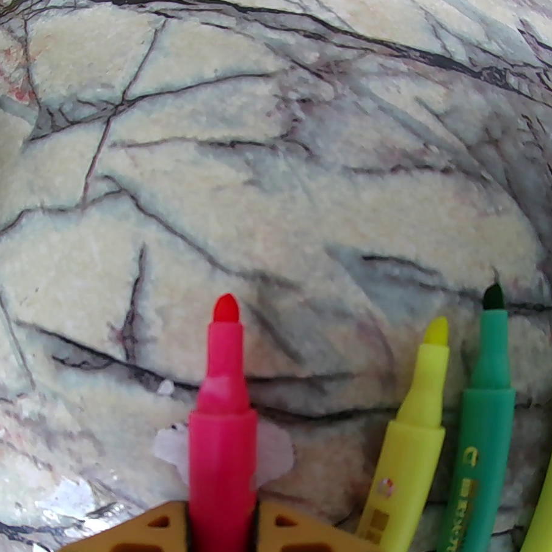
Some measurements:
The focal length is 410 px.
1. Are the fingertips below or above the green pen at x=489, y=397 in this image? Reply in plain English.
The fingertips appear below the green pen at x=489, y=397 in the image.
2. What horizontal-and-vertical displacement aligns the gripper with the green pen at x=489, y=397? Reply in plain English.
The gripper is lined up with the green pen at x=489, y=397 once it moves 6.1 centimeters right and 2.5 centimeters up.
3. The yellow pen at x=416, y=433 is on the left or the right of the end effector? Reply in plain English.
Measured against the claw, the yellow pen at x=416, y=433 lies right.
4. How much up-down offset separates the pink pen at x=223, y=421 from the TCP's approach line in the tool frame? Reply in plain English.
The gripper's vertical error to the pink pen at x=223, y=421, expressed in its own frame, is 2.4 centimeters up.
